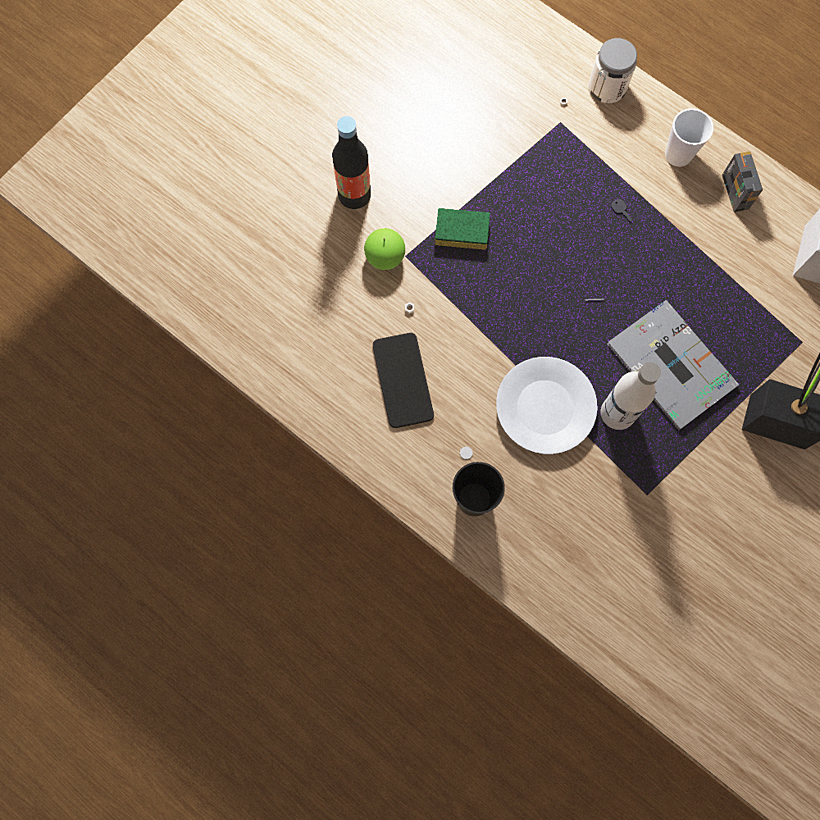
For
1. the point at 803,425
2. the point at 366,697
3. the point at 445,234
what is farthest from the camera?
the point at 366,697

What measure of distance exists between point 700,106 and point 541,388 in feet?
4.034

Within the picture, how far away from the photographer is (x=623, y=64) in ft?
5.626

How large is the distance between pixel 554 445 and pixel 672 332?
0.292m

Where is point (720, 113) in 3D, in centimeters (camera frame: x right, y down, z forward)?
(79.2, -75.7, 249.0)

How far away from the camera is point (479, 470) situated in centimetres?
155.4

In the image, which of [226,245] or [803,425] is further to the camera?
[226,245]

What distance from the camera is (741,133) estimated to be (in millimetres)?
2475

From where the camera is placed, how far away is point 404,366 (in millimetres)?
1668

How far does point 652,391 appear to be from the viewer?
4.902 feet

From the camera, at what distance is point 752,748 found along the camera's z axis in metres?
1.515

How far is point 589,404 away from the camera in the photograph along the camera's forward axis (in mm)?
1643

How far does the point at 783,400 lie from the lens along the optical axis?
156.2 centimetres

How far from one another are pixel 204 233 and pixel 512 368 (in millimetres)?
601

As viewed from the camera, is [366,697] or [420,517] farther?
[366,697]

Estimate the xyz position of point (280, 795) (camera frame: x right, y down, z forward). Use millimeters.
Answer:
(-273, 816, 2063)

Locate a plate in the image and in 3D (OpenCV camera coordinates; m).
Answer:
[546, 405], at (0.232, -0.008, 1.655)

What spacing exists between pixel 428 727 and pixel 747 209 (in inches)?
48.71

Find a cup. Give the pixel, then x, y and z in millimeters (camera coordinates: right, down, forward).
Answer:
[690, 131], at (503, -500, 1751)
